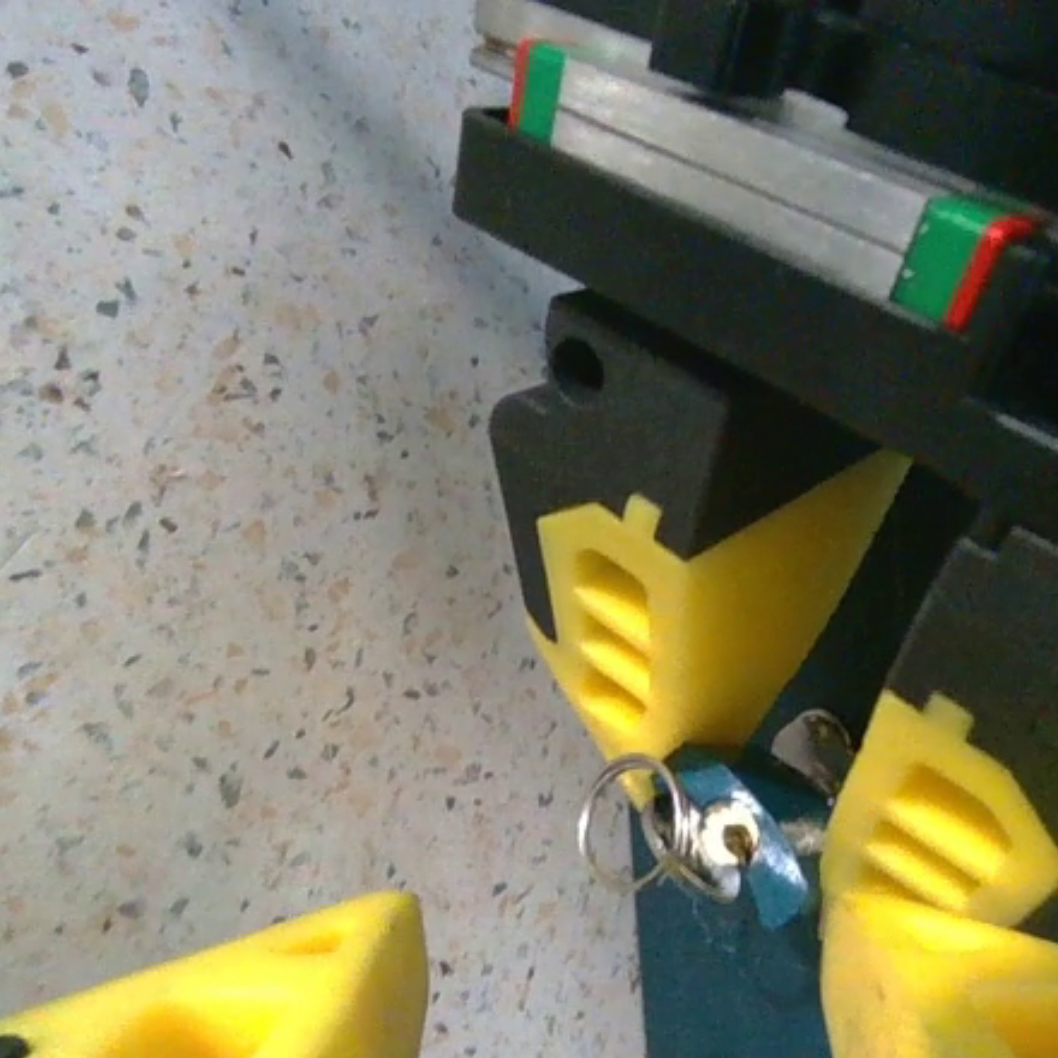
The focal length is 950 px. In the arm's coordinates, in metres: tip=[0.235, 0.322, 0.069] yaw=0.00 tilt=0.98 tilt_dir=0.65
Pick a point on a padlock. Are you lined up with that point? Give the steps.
Padlock: at (756, 874)
Where the gripper would land if lowered vertically: (300, 854)
Error right in the picture ≈ 0.026 m
Error up in the picture ≈ 0.001 m
Picture right, in the arm's axes = (cos(yaw), sin(yaw)) = (cos(0.00), sin(0.00)) = (1.000, 0.000)
Picture up, in the arm's axes = (-sin(yaw), cos(yaw)) = (0.000, 1.000)
Move = error right × picture right + error up × picture up = 0.026 × (1.000, 0.000) + 0.001 × (0.000, 1.000) = (0.026, 0.001) m
New position = tip + move = (0.235, 0.322) + (0.026, 0.001) = (0.261, 0.323) m
Distance to move = √(0.026² + 0.001²) = 0.026 m
Lined up (within 0.02 m)? 0.026 ≥ 0.02, so no
